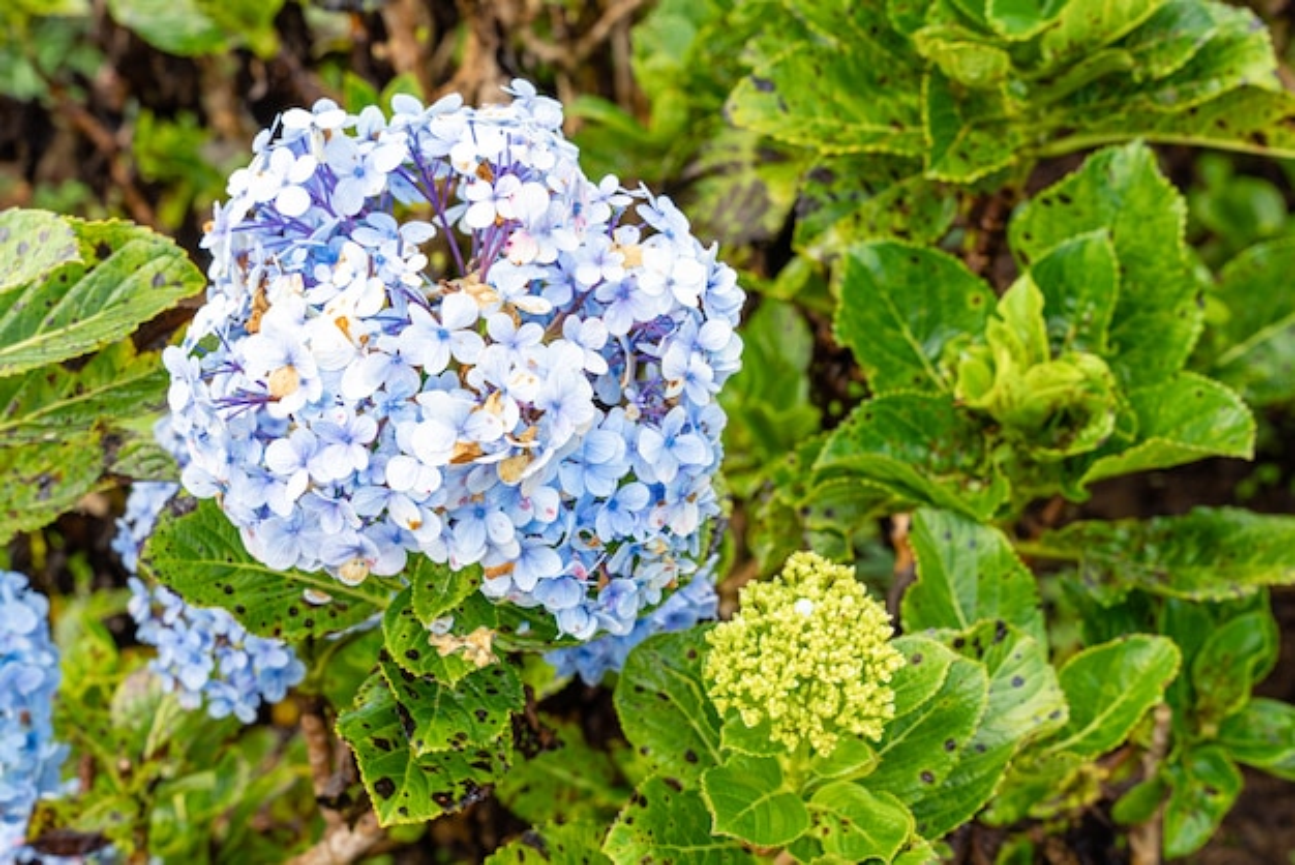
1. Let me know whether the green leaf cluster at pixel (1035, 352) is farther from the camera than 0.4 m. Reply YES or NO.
YES
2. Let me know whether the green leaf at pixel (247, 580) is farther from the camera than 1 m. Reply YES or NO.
NO
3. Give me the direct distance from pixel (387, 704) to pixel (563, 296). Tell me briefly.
The straight-line distance between pixel (387, 704) and pixel (563, 296) is 0.150 m.
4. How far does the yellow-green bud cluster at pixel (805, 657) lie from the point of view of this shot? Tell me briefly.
The distance between the lens and the yellow-green bud cluster at pixel (805, 657) is 0.653 m.
